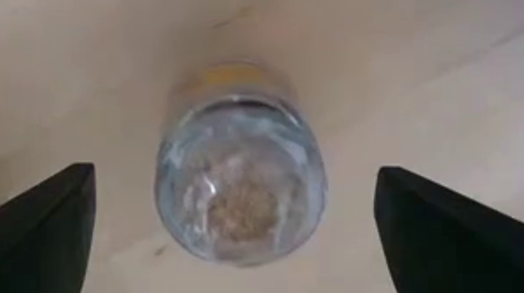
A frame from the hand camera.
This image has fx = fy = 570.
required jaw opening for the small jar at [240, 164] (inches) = 1.4
